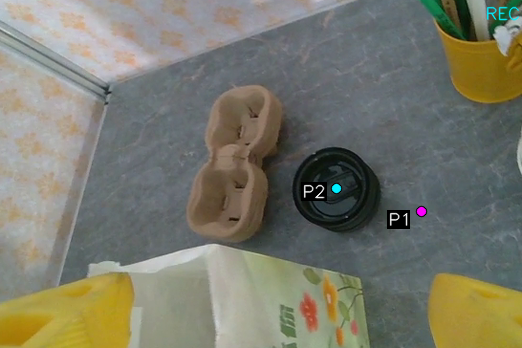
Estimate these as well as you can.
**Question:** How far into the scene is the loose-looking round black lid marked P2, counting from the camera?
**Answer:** It's about 42.5 centimetres away.

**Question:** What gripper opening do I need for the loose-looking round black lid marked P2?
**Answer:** I'd estimate 10.0 centimetres.

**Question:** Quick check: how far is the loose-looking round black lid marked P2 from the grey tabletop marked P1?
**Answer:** Looks like 9.8 centimetres.

